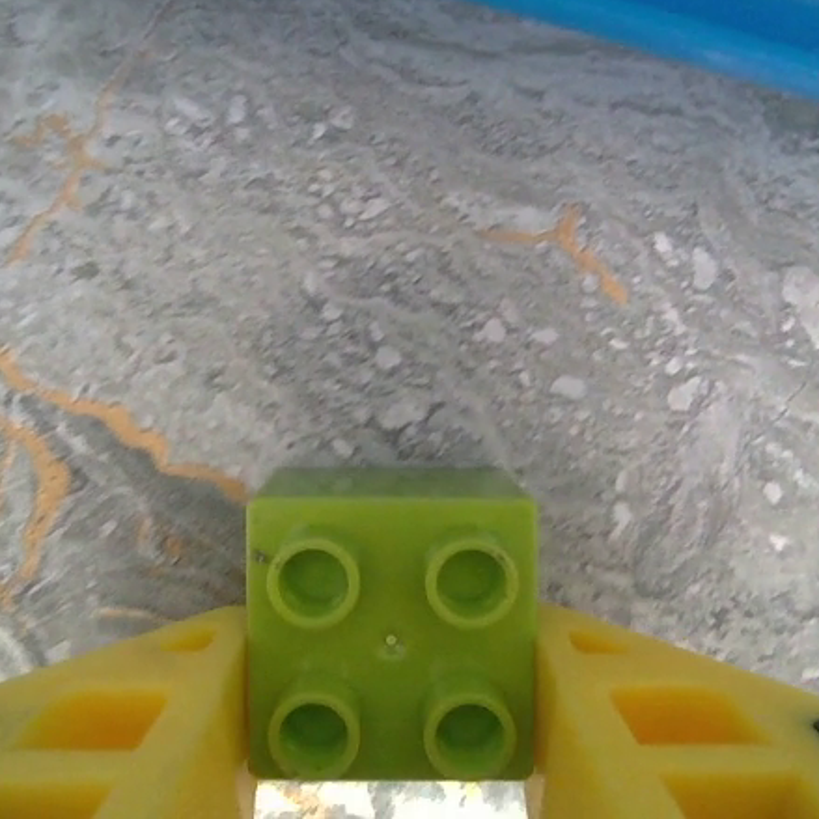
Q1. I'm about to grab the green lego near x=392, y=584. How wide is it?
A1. 3.1 cm

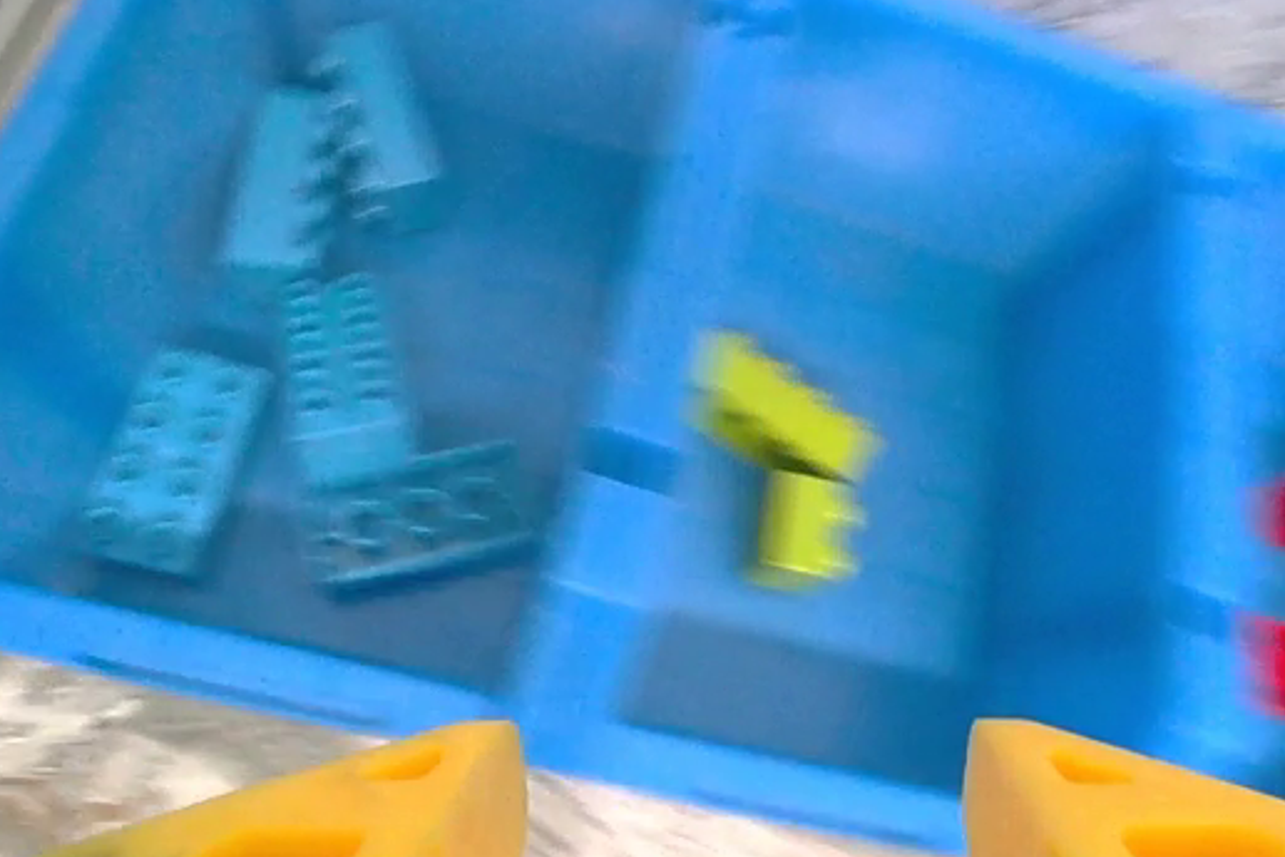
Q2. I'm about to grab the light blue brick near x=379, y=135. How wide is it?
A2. 3.1 cm

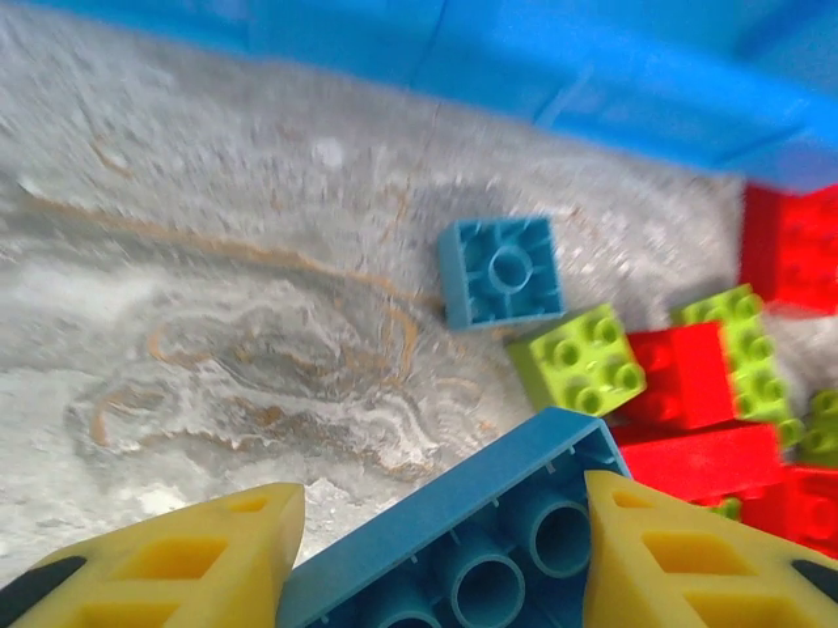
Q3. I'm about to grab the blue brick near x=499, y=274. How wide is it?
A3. 3.5 cm

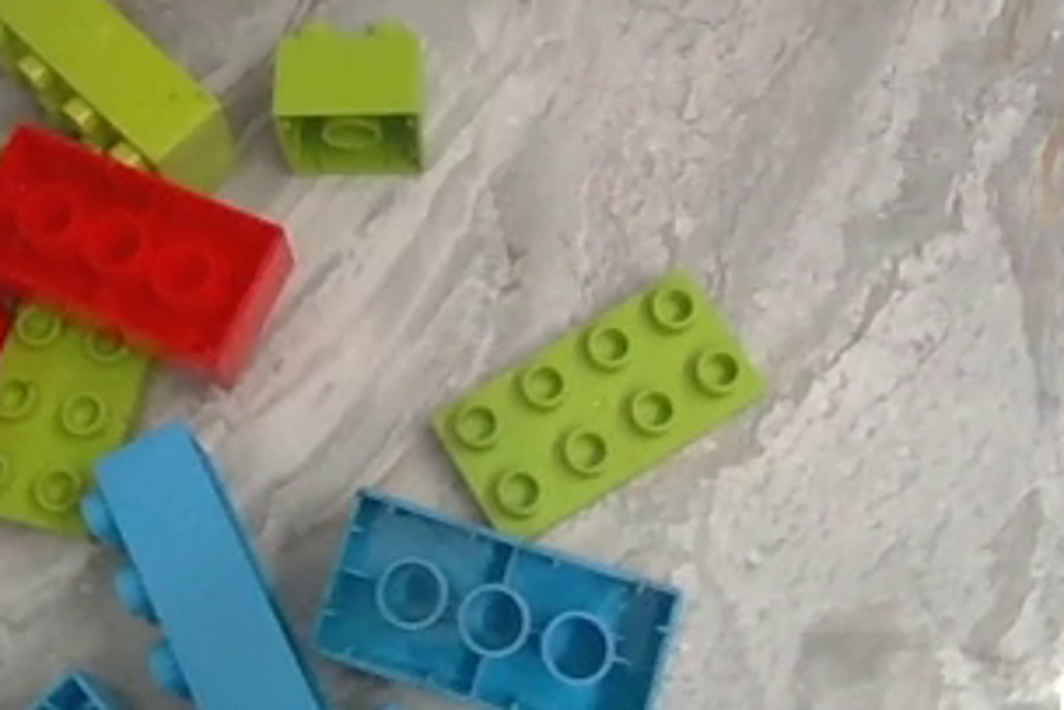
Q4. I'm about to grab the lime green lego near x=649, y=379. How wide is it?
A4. 3.1 cm

